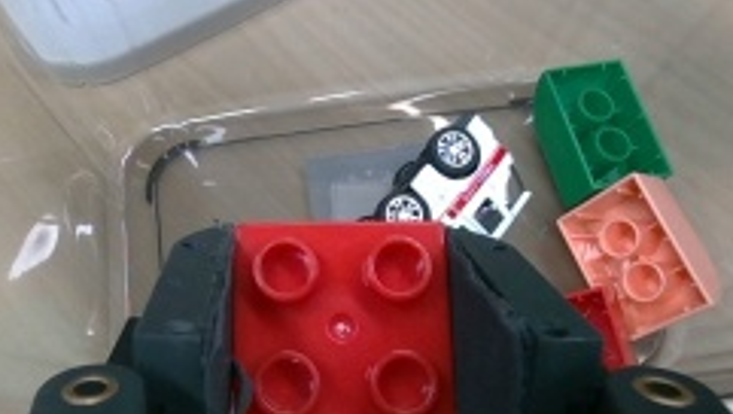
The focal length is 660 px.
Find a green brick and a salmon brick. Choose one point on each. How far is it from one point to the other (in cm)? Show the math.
Green brick: at (597, 132), depth ≈ 23.2 cm
Salmon brick: at (637, 251), depth ≈ 21.7 cm
Difference across the image ≈ 4.2 cm
Depth difference = 23.2 - 21.7 = 1.5 cm
Straight-line distance = √(difference across the image² + depth difference²) = √(4.2² + 1.5²) = 4.5 cm
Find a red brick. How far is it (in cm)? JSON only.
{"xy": [339, 333], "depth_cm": 9.6}
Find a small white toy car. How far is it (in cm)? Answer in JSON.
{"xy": [451, 178], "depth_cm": 20.8}
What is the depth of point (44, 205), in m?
0.26
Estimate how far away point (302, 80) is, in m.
0.28
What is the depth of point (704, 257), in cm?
20.8
